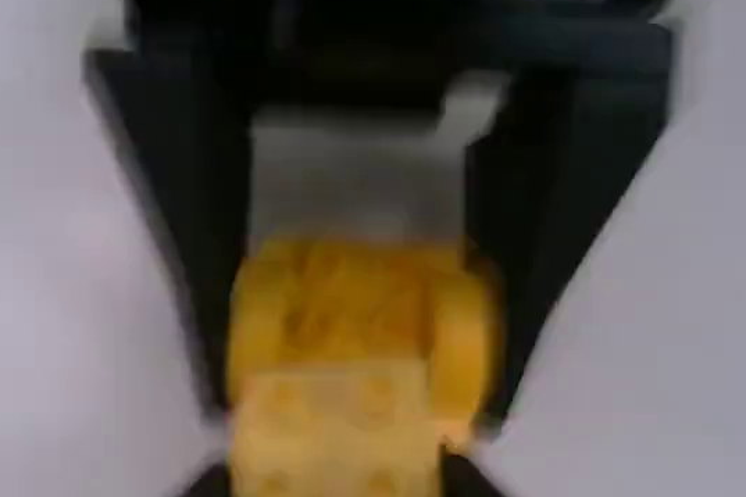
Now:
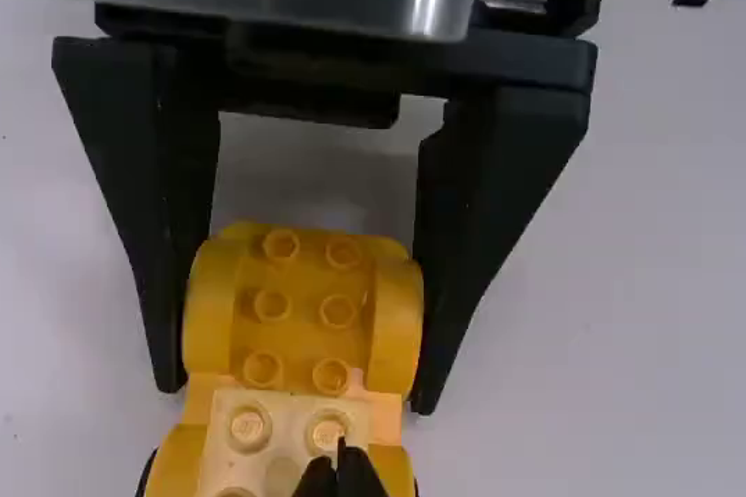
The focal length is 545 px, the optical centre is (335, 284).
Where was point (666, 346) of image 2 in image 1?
[729, 320]
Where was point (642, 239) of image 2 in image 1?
[698, 207]
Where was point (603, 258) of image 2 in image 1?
[656, 229]
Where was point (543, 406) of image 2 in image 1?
[597, 385]
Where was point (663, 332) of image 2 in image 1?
[725, 305]
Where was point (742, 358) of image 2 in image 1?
out of view
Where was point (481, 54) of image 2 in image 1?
moved
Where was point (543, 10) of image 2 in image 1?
moved
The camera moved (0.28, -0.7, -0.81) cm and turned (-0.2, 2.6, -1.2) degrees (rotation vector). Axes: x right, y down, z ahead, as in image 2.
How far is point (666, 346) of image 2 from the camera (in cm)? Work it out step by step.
Match in image 1: (729, 320)
Lens distortion: small
With the camera's turn undone = (729, 320) rotated by (0.2, -2.6, 1.2) degrees = (692, 325)
Shift in x = 692 - 666 = 26 px
Pixels from centre = 692 - 335 = 357 px
Depth = (focal length * move right - pixels from centre * move ahead) / shift = (545 * 0.28 - 357 * (-0.81)) / 26 = (152.6 - (-289.17)) / 26 = 441.77 / 26 = 17.0 cm
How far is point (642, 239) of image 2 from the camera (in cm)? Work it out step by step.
Match in image 1: (698, 207)
Lens distortion: small
With the camera's turn undone = (698, 207) rotated by (0.2, -2.6, 1.2) degrees = (665, 214)
Shift in y = 214 - 239 = -25 px
Pixels from centre = 214 - 284 = -70 px
Depth = (focal length * move down - pixels from centre * move ahead) / shift = (545 * (-0.7) - (-70) * (-0.81)) / (-25) = (-381.5 - 56.7) / (-25) = -438.2 / (-25) = 17.5 cm
